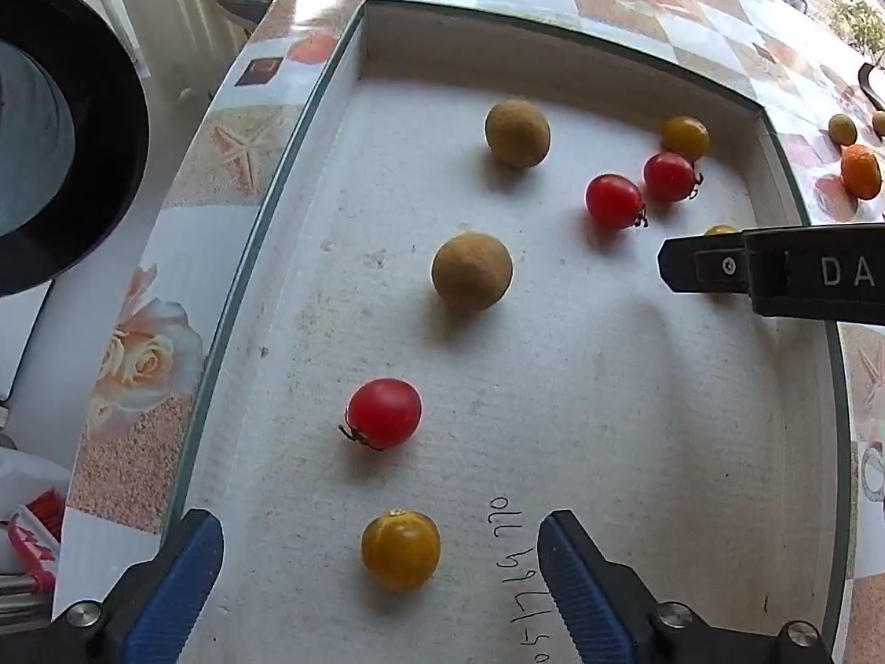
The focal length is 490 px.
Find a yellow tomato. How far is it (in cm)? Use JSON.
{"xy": [400, 549], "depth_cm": 12.2}
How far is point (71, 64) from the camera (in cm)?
30.4
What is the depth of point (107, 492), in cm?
14.7
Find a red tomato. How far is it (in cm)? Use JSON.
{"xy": [382, 413], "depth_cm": 13.1}
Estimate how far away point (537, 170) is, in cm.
17.6
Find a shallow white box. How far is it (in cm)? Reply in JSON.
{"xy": [540, 32], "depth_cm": 17.1}
